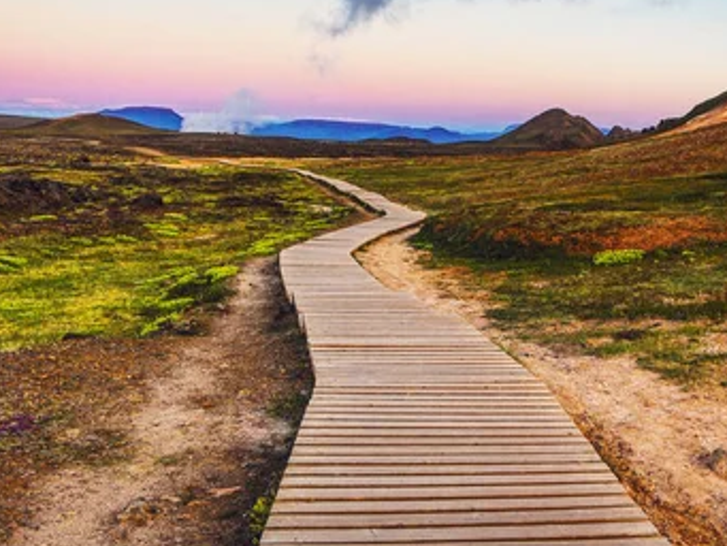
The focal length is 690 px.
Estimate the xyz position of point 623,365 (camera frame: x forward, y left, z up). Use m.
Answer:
(12.05, -4.67, -1.67)

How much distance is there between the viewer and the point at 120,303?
20.0 metres

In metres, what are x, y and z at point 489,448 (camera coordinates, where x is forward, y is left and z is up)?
(8.10, -1.49, -2.05)

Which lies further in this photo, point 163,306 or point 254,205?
point 254,205

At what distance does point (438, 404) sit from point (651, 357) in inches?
197

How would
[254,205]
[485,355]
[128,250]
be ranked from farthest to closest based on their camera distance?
[254,205] → [128,250] → [485,355]

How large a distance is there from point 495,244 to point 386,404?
1566cm

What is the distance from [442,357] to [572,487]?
4968 millimetres

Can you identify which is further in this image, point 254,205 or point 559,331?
point 254,205

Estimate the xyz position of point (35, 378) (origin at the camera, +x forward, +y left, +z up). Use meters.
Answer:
(13.31, 5.70, -1.83)

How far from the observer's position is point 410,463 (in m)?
7.79

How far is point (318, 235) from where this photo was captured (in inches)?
1229

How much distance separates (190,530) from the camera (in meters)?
8.13

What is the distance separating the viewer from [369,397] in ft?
32.9

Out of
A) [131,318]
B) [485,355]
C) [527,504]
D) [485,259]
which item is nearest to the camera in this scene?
[527,504]

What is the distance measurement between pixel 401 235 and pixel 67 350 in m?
19.6

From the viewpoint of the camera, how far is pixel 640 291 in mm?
16739

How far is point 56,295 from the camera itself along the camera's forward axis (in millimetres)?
21025

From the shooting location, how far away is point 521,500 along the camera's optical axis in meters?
6.83

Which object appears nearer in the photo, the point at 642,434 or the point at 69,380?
the point at 642,434

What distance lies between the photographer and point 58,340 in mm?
16066

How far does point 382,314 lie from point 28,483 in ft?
25.0

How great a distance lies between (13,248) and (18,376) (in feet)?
57.1
